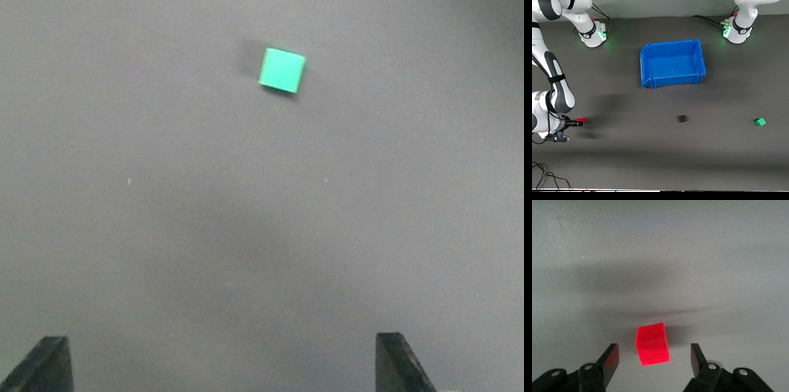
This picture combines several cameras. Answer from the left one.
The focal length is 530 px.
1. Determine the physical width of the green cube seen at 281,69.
41 millimetres.
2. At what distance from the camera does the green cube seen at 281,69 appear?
531 millimetres.
